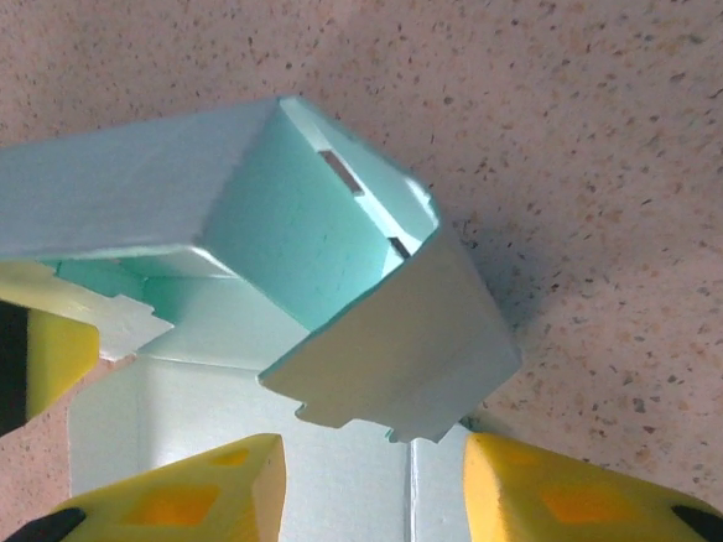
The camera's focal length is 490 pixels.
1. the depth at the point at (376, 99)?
19.1 centimeters.
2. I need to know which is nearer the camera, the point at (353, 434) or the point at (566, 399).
The point at (566, 399).
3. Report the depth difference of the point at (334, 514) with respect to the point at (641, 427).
4.6 centimeters.
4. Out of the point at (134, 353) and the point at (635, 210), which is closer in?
The point at (635, 210).
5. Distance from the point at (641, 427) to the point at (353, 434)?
10.2 centimeters.
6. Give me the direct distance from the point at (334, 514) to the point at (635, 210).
16.0 centimeters.
